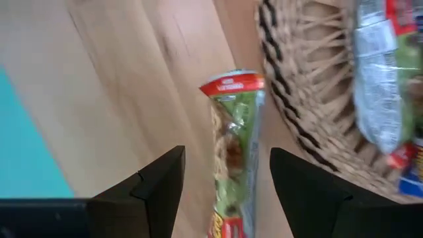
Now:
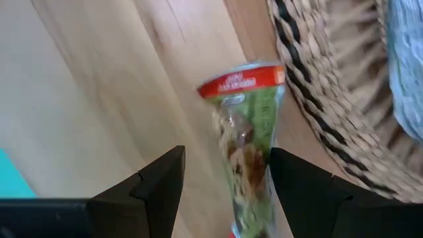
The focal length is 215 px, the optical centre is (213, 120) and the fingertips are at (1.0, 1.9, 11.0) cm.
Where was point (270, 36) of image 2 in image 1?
[258, 56]
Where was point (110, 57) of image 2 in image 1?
[129, 64]
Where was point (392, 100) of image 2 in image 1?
[357, 113]
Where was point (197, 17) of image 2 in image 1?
[200, 38]
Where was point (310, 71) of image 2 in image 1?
[290, 85]
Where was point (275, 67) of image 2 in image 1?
[257, 74]
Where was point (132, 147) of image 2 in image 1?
[141, 140]
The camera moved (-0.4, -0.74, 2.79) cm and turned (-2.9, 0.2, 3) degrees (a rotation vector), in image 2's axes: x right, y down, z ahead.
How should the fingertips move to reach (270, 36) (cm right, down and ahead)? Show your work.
Match in image 1: (258, 56)
Lens distortion: small
Without the rotation = (258, 56) rotated by (2.9, -0.2, -3) degrees = (254, 42)
Parallax in x = 254 - 270 = -16 px
Pixels from centre = 254 - 213 = 41 px
Depth = (focal length · move right - pixels from centre · move ahead) / parallax = (215 · (-0.4) - 41 · 2.79) / (-16) = (-86 - 114.39) / (-16) = -200.39 / (-16) = 12.5 cm
Right of the camera = (x - centre x) · depth / focal length = (270 - 213) · 12.5 / 215 = 3.3 cm
Down from the camera = (y - centre y) · depth / focal length = (36 - 120) · 12.5 / 215 = -4.9 cm
From the fingertips = (right, down, depth) - fingertips = (3.3, -4.9, 12.5) - (1.0, 1.9, 11.0) = (2.3, -6.8, 1.5) cm
Between the fingers? no
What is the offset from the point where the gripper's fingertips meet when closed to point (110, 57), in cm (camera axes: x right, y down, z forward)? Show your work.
Match in image 1: (129, 64)
Lens distortion: small
Without the rotation = (129, 64) rotated by (2.9, -0.2, -3) degrees = (124, 57)
Parallax in x = 124 - 110 = 14 px
Pixels from centre = 124 - 213 = -89 px
Depth = (focal length · move right - pixels from centre · move ahead) / parallax = (215 · (-0.4) - (-89) · 2.79) / 14 = (-86 - (-248.31)) / 14 = 162.31 / 14 = 11.6 cm
Right of the camera = (x - centre x) · depth / focal length = (110 - 213) · 11.6 / 215 = -5.6 cm
Down from the camera = (y - centre y) · depth / focal length = (57 - 120) · 11.6 / 215 = -3.4 cm
From the fingertips = (right, down, depth) - fingertips = (-5.6, -3.4, 11.6) - (1.0, 1.9, 11.0) = (-6.6, -5.3, 0.6) cm
Between the fingers? no
